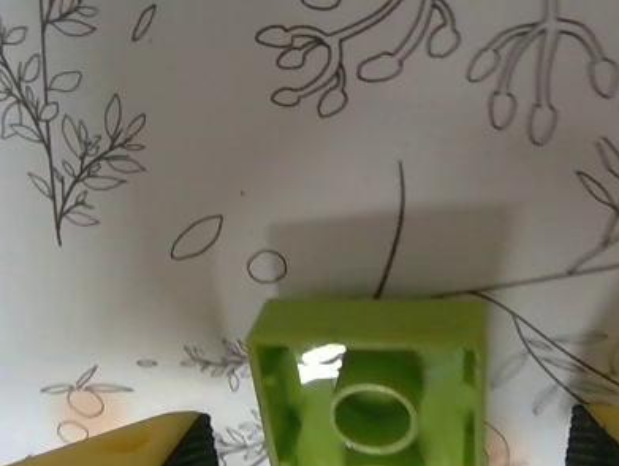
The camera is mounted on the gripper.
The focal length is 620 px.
- Tell me how far into the scene the spot at pixel (420, 75) sits, measured from the camera. Measure in centimeters.
- 7.6 centimetres
- For the spot at pixel (19, 368) and the upturned lime green lego @ (372, 431), which is farther from the camera?
- the spot at pixel (19, 368)
- At what distance from the camera does the spot at pixel (250, 287) appear in centimeters?
- 9.7 centimetres
- The spot at pixel (216, 393) vs the spot at pixel (220, 176): is the first one nearer the camera?
- no
- Report the point-to-point distance between the spot at pixel (420, 75) and the upturned lime green lego @ (372, 431). Measure in centimeters.
- 5.1 centimetres
- Range to the spot at pixel (163, 11) in centimeters?
- 8.0 centimetres
- Distance of the spot at pixel (113, 262) from the lens in centimeters?
- 10.1 centimetres
- Length of the straight line joining the spot at pixel (163, 11) and the spot at pixel (113, 262) in centimeters?
- 4.1 centimetres
